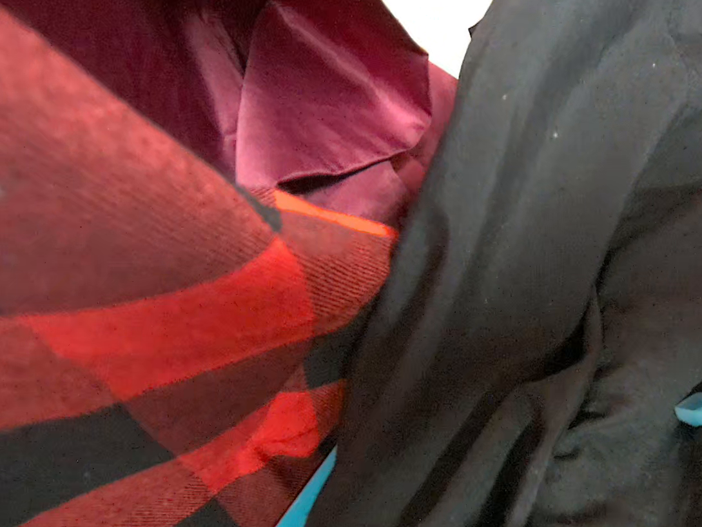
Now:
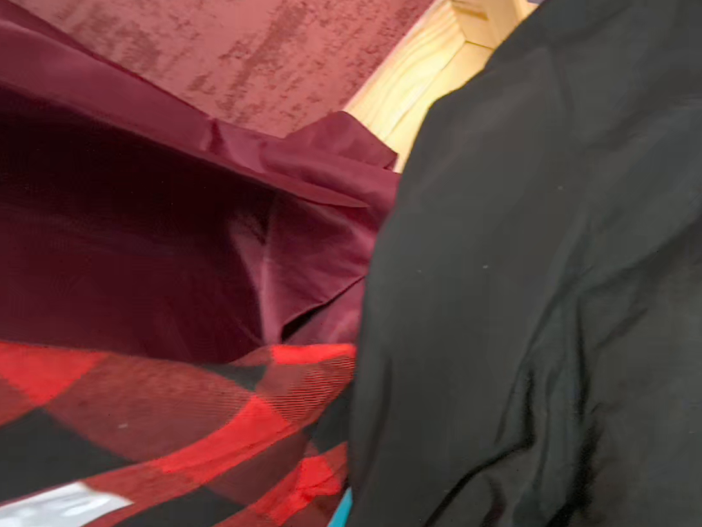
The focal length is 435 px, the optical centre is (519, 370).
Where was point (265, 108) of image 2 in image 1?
out of view
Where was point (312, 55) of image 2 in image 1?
out of view
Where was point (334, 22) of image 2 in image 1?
out of view
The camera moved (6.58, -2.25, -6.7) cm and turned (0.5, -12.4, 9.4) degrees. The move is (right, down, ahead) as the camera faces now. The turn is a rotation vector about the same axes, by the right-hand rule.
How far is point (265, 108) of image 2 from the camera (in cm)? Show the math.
In image 1: out of view, so can't triangulate
Depth ≈ 44.7 cm
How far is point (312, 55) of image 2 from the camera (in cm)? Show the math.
In image 1: out of view, so can't triangulate
Depth ≈ 45.2 cm
